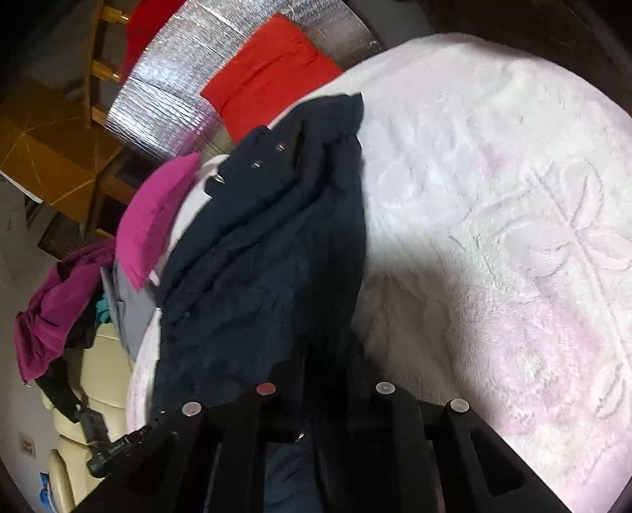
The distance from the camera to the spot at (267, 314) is 17.5 centimeters.
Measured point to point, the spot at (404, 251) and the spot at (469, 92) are 20.3 centimeters apart.
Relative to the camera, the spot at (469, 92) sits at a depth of 17.6 centimeters.
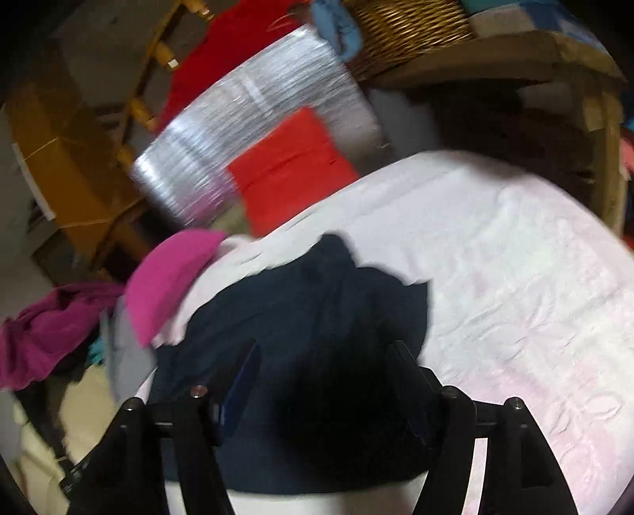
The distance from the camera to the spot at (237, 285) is 35.5 centimeters.
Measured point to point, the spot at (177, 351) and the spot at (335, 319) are 32.5 centimeters apart.
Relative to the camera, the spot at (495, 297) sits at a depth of 22.1 centimeters.
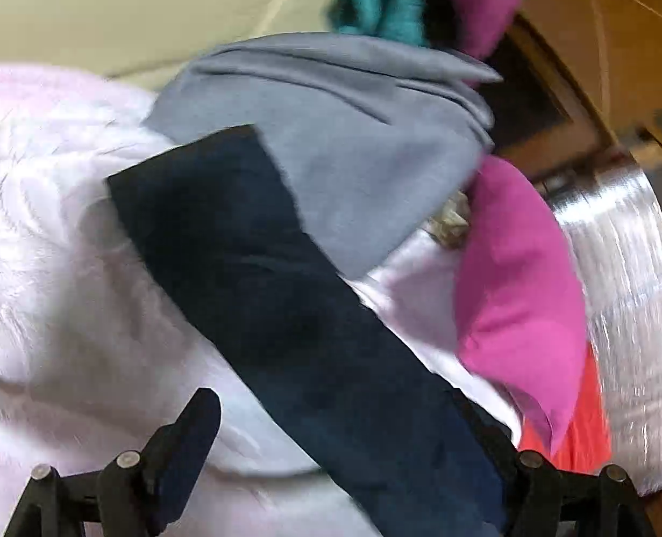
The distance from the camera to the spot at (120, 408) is 11.8 centimeters.
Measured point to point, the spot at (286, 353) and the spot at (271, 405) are 3.1 centimeters apart.
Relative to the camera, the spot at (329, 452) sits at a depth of 16.9 centimeters.
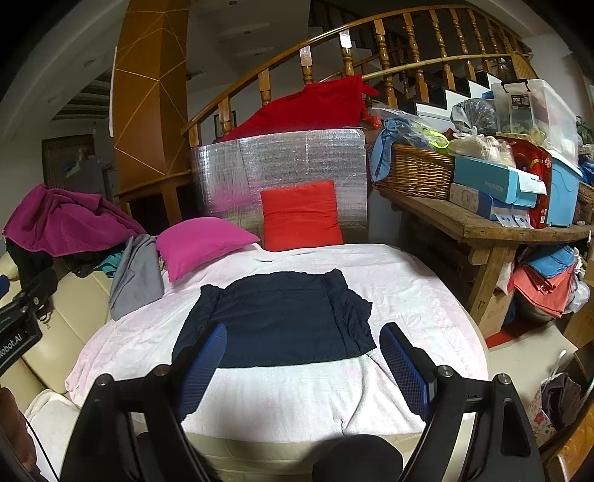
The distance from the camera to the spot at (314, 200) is 121.9 centimeters.
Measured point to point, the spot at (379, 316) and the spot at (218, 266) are 66.5 centimeters apart.
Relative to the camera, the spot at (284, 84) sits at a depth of 321.7 centimeters.
